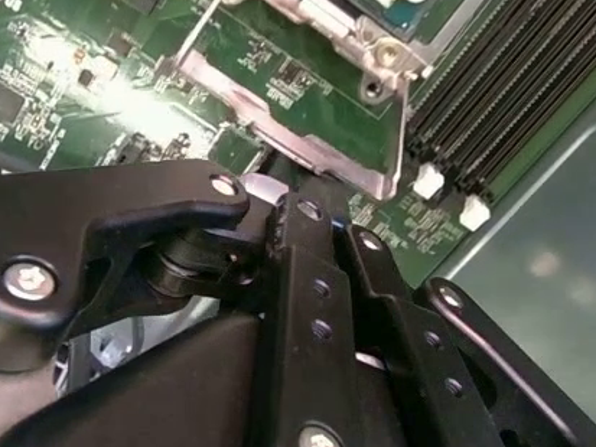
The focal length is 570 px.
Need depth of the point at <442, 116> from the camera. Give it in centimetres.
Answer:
approximately 19.5 cm
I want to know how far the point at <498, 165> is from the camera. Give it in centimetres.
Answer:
approximately 20.4 cm
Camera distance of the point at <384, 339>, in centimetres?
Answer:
approximately 10.2 cm
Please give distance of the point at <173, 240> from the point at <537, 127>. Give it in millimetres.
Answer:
approximately 142 mm
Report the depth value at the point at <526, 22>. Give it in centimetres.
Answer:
approximately 18.3 cm
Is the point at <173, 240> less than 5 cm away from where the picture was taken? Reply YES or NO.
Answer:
NO
